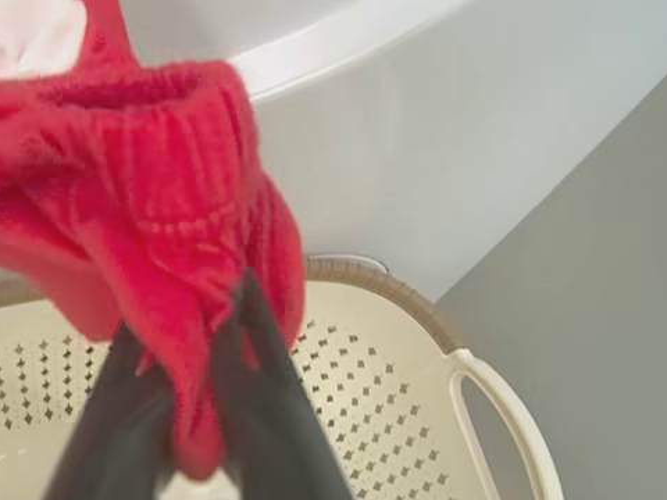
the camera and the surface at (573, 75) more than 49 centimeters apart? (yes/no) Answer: No.
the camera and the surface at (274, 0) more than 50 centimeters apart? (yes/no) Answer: No.
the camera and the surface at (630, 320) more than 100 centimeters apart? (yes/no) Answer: No.
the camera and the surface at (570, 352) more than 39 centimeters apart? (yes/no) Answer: Yes.
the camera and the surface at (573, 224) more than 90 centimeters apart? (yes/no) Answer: No.
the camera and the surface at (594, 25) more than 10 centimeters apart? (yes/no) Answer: Yes.
